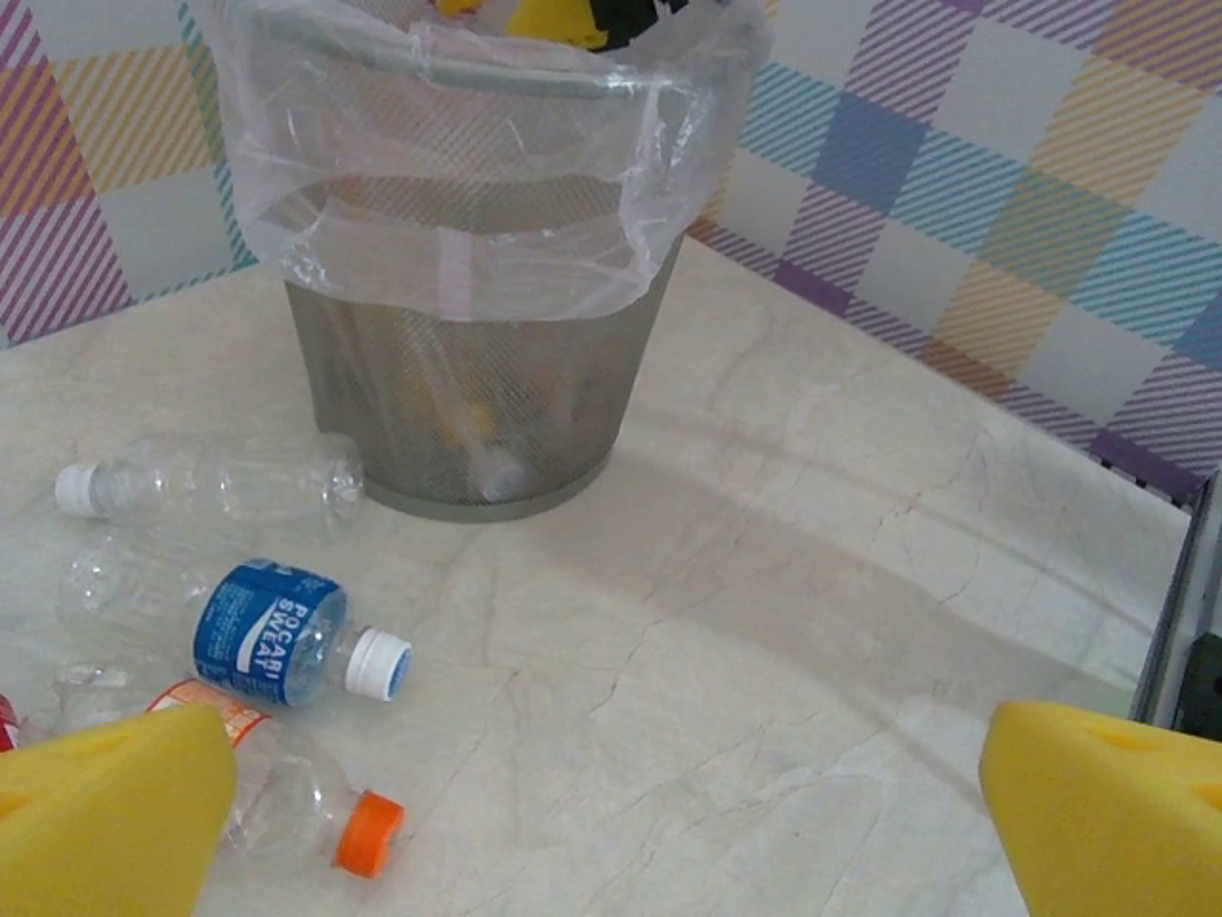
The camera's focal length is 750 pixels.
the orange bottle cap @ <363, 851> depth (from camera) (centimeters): 30.2
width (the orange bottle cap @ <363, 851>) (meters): 0.020
